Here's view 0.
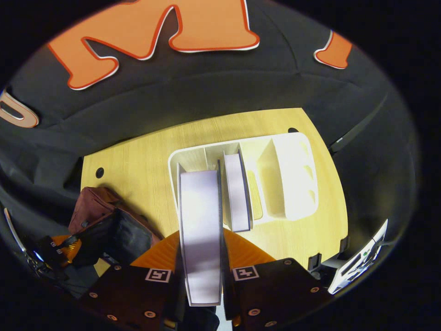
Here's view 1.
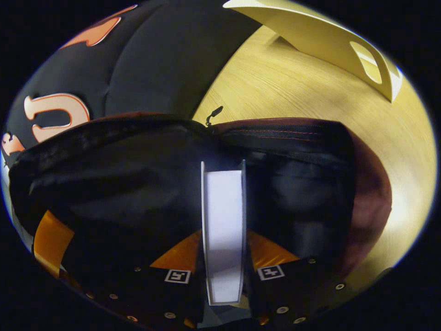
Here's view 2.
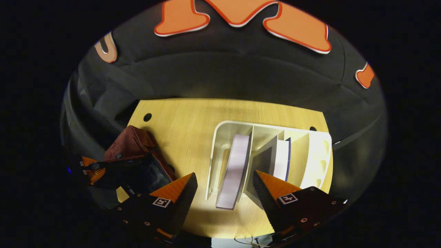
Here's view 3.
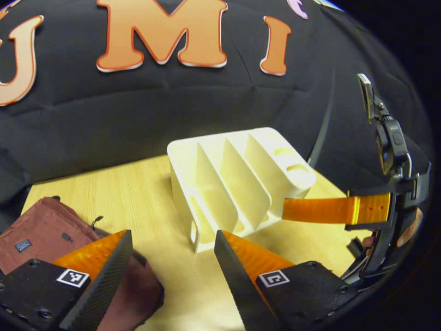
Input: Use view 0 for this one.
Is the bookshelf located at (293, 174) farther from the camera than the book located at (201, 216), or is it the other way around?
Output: Of the bookshelf located at (293, 174) and the book located at (201, 216), the one farther from the camera is the bookshelf.
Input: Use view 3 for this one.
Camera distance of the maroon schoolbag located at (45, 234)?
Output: The depth of the maroon schoolbag located at (45, 234) is 0.216 m.
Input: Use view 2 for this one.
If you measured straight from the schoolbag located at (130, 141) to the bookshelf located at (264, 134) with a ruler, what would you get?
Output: The segment joining the schoolbag located at (130, 141) and the bookshelf located at (264, 134) has a length of 0.457 m.
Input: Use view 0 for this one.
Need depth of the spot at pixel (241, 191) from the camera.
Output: Relative to the camera, the spot at pixel (241, 191) sits at a depth of 0.233 m.
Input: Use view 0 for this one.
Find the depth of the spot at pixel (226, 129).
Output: The spot at pixel (226, 129) sits 0.544 m from the camera.
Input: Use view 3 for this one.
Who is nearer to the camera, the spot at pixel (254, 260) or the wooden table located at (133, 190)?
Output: The nearer to the camera, of the spot at pixel (254, 260) and the wooden table located at (133, 190), is the spot at pixel (254, 260).
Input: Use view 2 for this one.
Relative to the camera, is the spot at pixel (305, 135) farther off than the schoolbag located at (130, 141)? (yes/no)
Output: no
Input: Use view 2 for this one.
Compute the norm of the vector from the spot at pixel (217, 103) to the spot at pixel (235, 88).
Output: The distance from the spot at pixel (217, 103) to the spot at pixel (235, 88) is 0.169 m.
